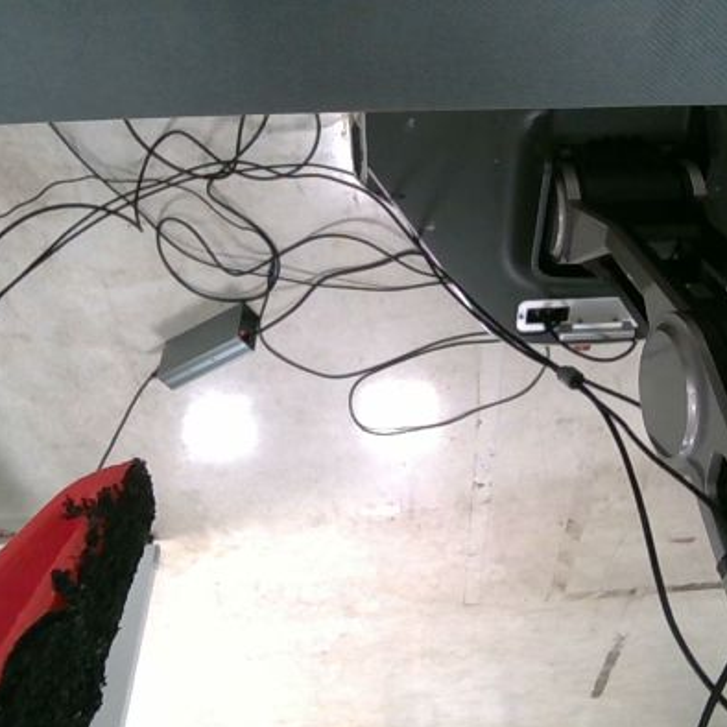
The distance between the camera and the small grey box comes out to one hundred thirty-five centimetres.
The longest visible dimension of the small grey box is twenty-three centimetres.
